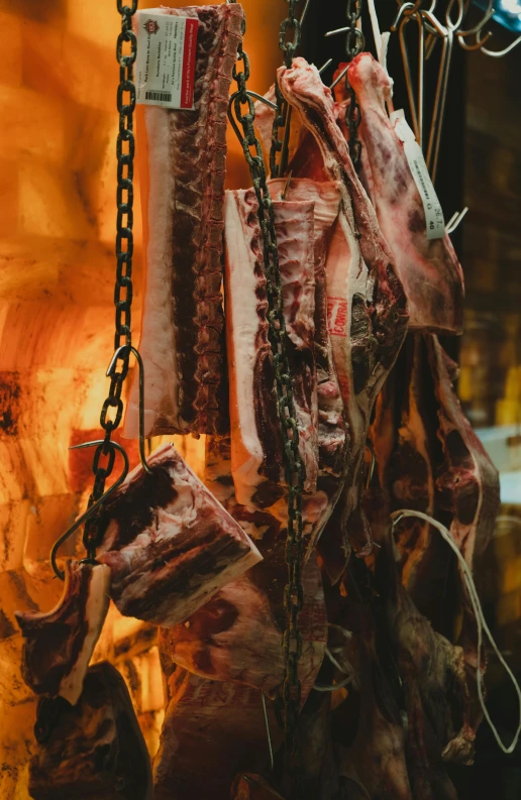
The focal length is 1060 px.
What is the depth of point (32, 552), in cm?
164.4
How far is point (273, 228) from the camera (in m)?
1.497
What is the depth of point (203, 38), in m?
1.507
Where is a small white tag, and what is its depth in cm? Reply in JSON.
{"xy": [420, 177], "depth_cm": 177.6}
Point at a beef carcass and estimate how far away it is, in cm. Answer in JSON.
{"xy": [350, 289], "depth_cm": 161.0}
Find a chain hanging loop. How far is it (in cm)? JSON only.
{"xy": [284, 410], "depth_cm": 145.9}
